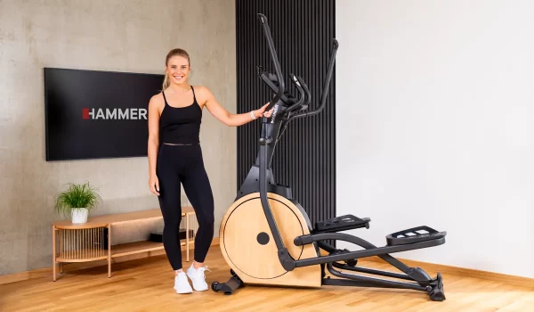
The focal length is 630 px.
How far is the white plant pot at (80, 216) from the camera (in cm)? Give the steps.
Edge pixels: (71, 213), (88, 213)
Physical size ≈ 13.0 cm
Apparent size = 88 - 71 = 17 px
Distance from the camera = focal length · physical size / apparent size = 630 · 13.0 / 17 = 481.8 cm
